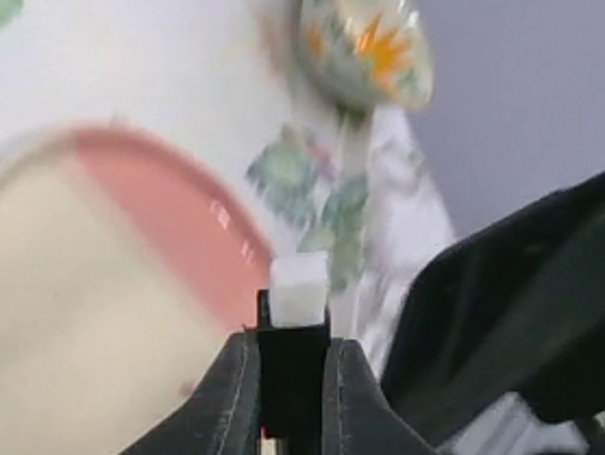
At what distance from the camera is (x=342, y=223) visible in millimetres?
550

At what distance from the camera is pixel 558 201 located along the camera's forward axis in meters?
0.203

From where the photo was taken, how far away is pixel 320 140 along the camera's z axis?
22.08 inches

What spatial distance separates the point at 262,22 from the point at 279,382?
0.439 m

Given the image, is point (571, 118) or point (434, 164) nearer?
point (571, 118)

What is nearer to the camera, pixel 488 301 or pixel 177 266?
pixel 488 301

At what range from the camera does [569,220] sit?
0.653 ft

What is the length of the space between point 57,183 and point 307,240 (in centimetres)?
18.6

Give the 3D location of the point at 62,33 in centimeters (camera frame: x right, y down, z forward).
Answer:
(-11.3, -9.1, 40.8)

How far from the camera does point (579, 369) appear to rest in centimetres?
22.1

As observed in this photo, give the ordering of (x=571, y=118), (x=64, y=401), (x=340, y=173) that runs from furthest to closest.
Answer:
(x=571, y=118) > (x=340, y=173) > (x=64, y=401)

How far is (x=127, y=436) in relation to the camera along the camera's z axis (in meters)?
0.356

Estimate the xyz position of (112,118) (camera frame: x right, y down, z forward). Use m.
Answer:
(-0.091, -0.052, 0.416)

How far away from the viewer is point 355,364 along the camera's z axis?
0.425 ft

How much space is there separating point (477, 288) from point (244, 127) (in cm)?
30.3

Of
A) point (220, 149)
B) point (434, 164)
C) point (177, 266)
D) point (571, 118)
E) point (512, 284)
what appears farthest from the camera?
point (434, 164)

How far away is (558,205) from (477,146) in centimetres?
51.8

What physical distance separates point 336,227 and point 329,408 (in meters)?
0.433

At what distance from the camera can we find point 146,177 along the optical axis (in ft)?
1.330

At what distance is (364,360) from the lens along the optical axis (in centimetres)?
13.4

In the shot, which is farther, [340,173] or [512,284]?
[340,173]

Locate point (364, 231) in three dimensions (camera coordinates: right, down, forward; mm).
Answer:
(41, 3, 561)

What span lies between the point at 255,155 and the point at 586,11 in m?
0.307
